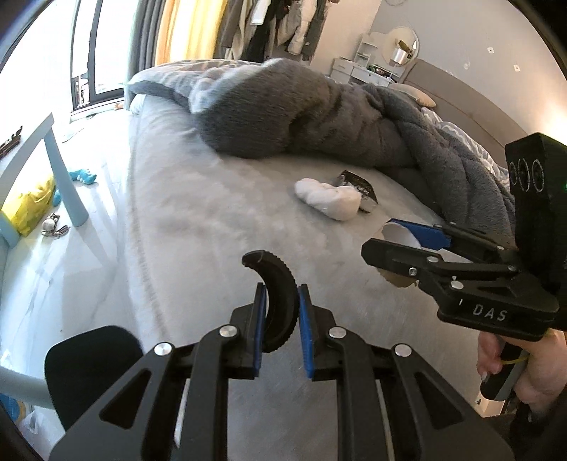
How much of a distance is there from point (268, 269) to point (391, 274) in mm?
76

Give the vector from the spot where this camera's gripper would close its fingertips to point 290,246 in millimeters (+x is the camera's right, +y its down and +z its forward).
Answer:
(8, -25, 56)

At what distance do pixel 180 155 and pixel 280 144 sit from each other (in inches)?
5.17

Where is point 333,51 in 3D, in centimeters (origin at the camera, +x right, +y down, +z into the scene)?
(55.7, -196.3, 165.3)

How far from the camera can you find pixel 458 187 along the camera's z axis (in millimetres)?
293

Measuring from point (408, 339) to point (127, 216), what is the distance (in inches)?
11.79

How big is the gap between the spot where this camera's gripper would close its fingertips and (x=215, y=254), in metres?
0.064

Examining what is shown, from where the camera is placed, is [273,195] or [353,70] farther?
[353,70]

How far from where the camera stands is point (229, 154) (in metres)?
0.263

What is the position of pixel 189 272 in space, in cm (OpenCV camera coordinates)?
(-6.9, 2.7, 15.1)

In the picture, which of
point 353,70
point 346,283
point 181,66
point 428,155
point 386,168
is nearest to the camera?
point 346,283

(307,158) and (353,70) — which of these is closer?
(307,158)

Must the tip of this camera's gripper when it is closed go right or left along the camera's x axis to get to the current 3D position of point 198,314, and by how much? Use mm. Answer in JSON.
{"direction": "left", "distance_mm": 56}

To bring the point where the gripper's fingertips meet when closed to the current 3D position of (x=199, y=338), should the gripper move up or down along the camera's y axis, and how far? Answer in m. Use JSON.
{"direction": "down", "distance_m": 0.032}

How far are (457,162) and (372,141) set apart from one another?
0.609 ft

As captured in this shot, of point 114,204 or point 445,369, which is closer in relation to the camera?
point 445,369

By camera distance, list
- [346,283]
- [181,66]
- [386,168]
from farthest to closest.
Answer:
[181,66] > [386,168] > [346,283]

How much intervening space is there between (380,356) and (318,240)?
0.468ft

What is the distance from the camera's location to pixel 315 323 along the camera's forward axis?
0.082 metres

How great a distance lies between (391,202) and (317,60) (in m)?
2.260

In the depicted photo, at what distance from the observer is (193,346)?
0.073 m

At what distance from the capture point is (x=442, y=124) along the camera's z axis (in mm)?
1005

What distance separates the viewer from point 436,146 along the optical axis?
307 mm

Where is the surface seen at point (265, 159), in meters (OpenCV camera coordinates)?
(-0.023, -0.104, 0.287)

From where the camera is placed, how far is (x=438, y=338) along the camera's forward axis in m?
0.158

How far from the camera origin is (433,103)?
1.180 metres

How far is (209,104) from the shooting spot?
0.203 m
